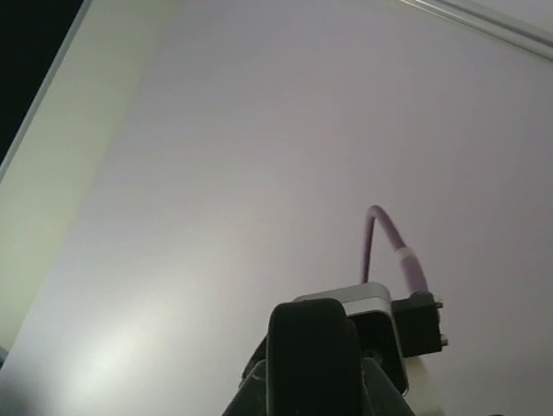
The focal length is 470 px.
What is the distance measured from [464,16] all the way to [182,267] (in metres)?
0.628

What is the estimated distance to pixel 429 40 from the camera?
757 mm

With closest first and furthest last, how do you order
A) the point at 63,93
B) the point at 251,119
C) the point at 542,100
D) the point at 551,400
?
the point at 551,400, the point at 542,100, the point at 251,119, the point at 63,93

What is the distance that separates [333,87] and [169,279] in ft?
1.437

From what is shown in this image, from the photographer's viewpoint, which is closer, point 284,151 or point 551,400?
point 551,400

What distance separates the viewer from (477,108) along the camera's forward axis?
723 millimetres

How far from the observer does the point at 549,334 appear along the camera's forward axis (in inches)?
25.82

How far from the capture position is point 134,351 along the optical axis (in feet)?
2.798

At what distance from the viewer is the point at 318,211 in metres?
0.782

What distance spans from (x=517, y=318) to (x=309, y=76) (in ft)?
1.679

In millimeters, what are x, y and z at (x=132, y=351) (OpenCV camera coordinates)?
(-256, 255, 854)

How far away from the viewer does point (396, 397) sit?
7.3cm

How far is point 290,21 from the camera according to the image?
0.835 metres

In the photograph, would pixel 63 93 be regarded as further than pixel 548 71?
Yes

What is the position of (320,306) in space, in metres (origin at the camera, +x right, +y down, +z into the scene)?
(0.008, 0.018, 0.085)

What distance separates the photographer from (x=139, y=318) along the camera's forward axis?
0.856 m

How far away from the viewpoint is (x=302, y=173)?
2.616 feet

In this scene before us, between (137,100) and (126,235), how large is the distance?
25.1cm

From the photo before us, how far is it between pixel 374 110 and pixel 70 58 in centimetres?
64.3

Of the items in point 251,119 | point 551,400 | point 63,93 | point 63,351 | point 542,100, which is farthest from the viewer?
point 63,93

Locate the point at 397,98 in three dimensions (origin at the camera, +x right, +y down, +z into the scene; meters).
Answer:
(0.198, -0.178, 0.763)

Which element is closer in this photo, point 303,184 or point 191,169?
point 303,184

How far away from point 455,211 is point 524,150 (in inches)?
5.43
